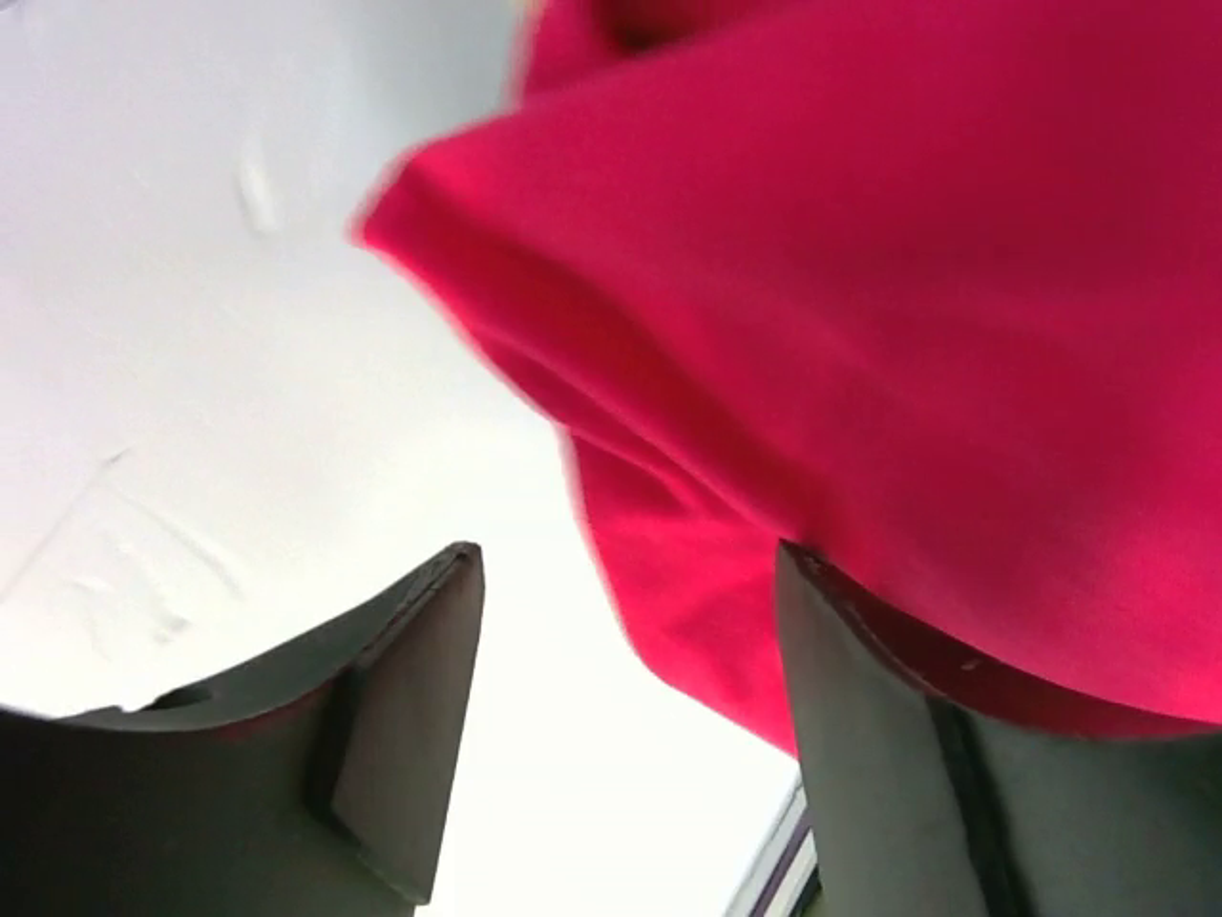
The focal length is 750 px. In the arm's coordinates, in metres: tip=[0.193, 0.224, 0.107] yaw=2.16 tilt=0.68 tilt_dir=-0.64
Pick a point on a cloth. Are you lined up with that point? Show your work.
Cloth: at (850, 277)
Where the gripper would land if it went straight down: (657, 516)
Error right in the picture ~ 0.012 m
Error up in the picture ~ 0.050 m
Picture right, in the arm's axes = (cos(yaw), sin(yaw)) = (cos(2.16), sin(2.16)) = (-0.556, 0.831)
Picture up, in the arm's axes = (-sin(yaw), cos(yaw)) = (-0.831, -0.556)
Move = error right * picture right + error up * picture up = 0.012 * (-0.556, 0.831) + 0.050 * (-0.831, -0.556) = (-0.048, -0.018) m
Goal = tip + move = (0.193, 0.224) + (-0.048, -0.018) = (0.145, 0.206) m
Length of the move = sqrt((-0.048)**2 + (-0.018)**2) = 0.051 m
Lined up (within 0.02 m)? 0.051 >= 0.02, so no
